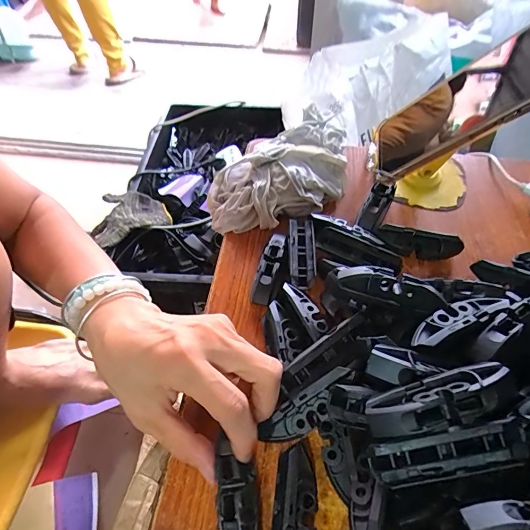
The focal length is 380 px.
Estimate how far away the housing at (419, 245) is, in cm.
32.4
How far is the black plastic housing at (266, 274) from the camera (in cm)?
30.8
